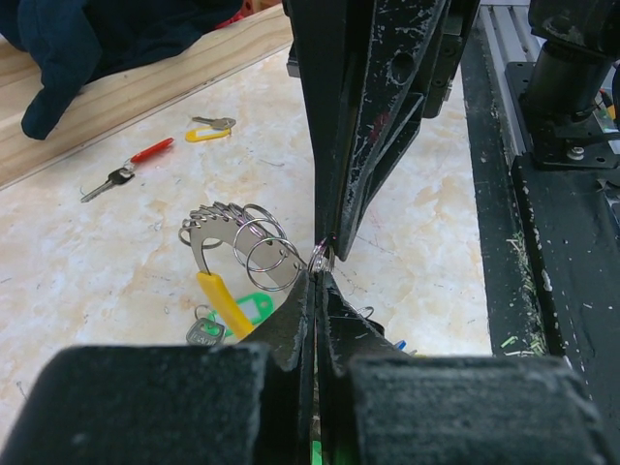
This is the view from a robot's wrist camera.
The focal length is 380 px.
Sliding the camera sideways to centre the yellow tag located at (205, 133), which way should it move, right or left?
left
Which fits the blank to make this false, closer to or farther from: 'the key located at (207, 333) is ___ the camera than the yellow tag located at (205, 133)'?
farther from
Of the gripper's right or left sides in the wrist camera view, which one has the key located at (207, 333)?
left
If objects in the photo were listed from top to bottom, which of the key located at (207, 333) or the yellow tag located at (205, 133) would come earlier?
the yellow tag
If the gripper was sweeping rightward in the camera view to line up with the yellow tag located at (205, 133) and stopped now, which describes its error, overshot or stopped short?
overshot
